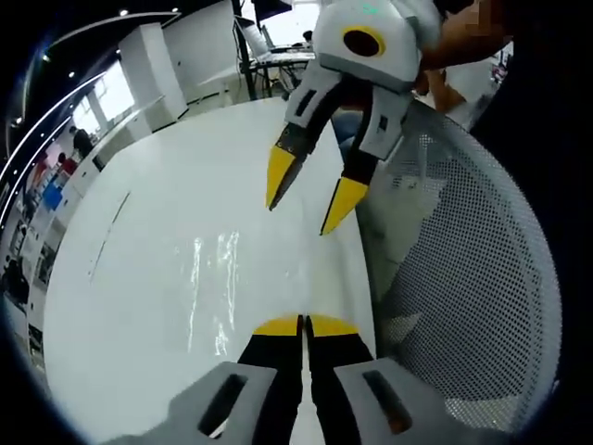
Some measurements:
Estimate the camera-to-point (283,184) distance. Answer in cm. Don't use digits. Sixteen centimetres
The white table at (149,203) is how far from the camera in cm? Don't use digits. Thirty-five centimetres
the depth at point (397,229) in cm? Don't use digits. Twenty-three centimetres
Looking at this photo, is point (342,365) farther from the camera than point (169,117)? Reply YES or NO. NO
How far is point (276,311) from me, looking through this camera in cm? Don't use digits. Twenty-one centimetres
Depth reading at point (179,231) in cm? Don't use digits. Twenty-nine centimetres
